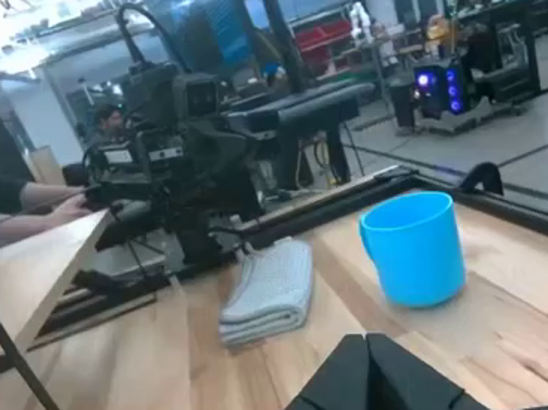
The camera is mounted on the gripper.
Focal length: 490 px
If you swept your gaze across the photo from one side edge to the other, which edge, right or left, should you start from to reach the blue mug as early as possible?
right
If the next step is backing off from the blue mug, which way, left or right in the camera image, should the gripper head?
left
